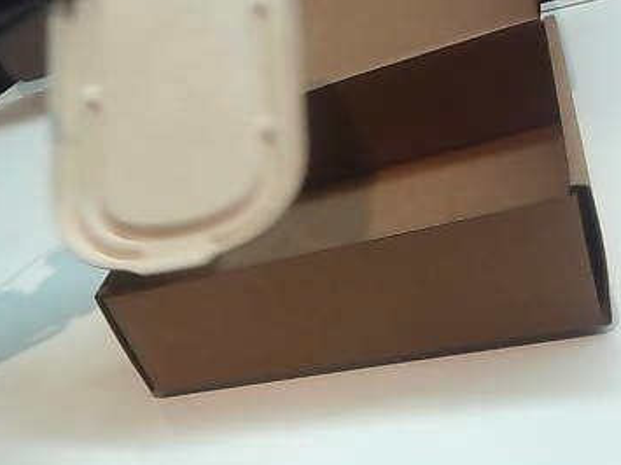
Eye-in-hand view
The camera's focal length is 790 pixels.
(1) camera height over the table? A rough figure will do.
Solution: ~216 mm
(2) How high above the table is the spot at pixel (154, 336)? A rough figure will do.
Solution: ~33 mm
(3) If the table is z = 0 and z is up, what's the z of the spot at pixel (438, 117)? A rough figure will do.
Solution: ~28 mm
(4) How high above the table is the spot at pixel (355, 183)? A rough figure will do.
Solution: ~0 mm
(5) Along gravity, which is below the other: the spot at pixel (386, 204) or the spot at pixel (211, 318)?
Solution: the spot at pixel (386, 204)
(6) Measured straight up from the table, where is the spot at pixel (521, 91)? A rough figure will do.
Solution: ~30 mm
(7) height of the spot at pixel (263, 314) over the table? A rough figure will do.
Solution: ~39 mm
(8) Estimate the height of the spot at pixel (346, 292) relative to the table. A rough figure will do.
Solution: ~44 mm
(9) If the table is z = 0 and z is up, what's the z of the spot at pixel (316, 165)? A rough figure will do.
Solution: ~16 mm
